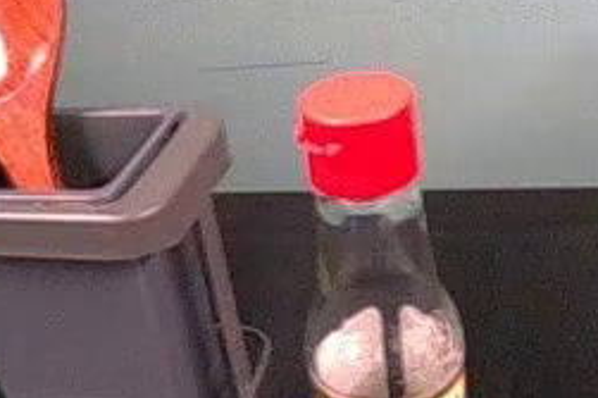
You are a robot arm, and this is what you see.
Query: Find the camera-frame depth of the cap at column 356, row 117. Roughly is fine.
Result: ~22 centimetres
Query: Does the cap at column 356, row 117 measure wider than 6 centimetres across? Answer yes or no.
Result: No
